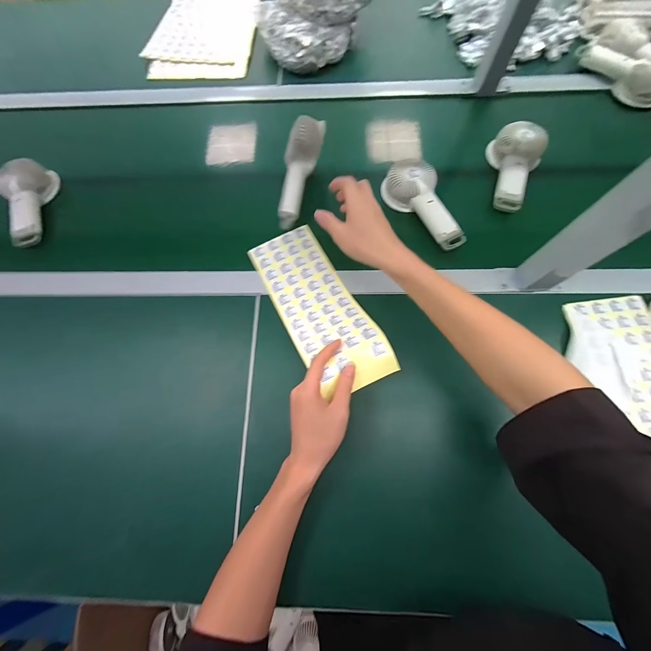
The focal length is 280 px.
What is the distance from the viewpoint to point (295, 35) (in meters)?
0.564

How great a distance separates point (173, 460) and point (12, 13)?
1432 mm

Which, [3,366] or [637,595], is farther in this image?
[3,366]

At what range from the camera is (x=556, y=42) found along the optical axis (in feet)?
1.900

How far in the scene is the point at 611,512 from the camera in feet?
0.660

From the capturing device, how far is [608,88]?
55.6 cm

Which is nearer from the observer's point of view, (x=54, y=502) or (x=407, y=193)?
(x=407, y=193)

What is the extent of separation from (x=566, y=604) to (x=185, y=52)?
3.740 feet

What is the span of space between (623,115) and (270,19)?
0.749 meters

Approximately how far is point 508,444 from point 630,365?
260 mm

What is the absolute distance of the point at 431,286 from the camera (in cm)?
31.1

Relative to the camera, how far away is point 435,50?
28.03 inches

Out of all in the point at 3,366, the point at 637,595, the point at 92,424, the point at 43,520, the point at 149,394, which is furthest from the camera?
the point at 149,394

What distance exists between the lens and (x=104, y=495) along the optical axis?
89.5 centimetres

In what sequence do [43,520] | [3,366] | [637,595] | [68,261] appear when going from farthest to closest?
[43,520]
[3,366]
[68,261]
[637,595]

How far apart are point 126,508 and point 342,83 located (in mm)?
1373

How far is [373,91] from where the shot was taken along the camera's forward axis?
25.18 inches

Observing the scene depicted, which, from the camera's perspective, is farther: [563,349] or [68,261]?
[68,261]

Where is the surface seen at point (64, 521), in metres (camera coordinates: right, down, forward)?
(-0.732, 0.550, 0.794)

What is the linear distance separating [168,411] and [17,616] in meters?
0.582

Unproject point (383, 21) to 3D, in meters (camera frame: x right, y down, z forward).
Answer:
(0.142, -0.753, 0.700)

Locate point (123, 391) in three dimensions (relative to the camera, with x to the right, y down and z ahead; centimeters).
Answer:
(-70.3, 23.0, 98.6)

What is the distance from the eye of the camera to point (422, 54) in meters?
0.728
